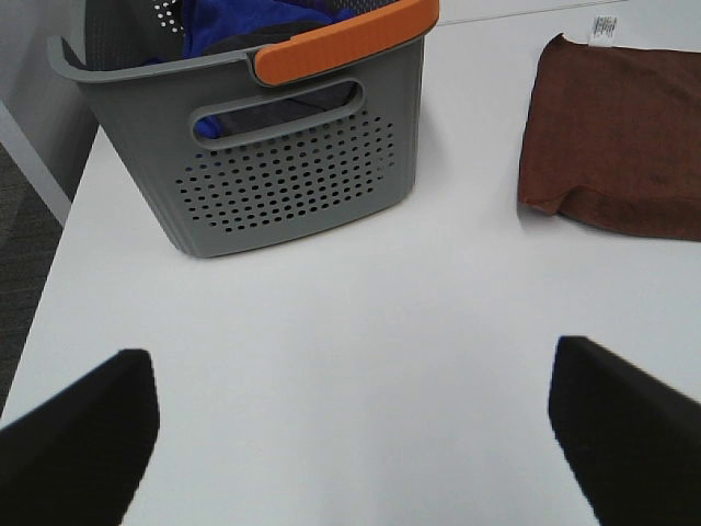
tcp to the basket seen at (254, 189) along the approach axis, how far
A. 97 centimeters
B. 17 centimeters
C. 31 centimeters
D. 55 centimeters
Answer:
C. 31 centimeters
Align with the basket seen at (254, 189): left or right?
A. right
B. left
Answer:
B. left
